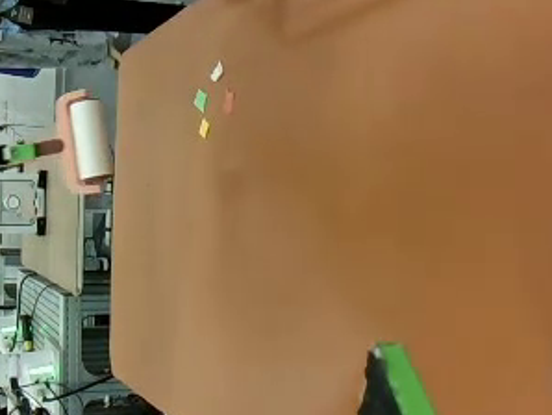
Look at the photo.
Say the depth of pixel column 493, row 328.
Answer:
It's about 0.46 meters away.
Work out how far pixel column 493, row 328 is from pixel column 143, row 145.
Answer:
About 0.84 meters apart.
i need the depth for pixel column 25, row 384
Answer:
Looks like 2.12 meters.
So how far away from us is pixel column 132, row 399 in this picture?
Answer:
It's about 2.04 meters away.
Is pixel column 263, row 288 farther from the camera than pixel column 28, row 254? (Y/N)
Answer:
N
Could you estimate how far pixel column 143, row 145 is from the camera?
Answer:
Depth: 1.17 meters.
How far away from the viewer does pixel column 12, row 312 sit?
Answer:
2.46 meters, roughly.
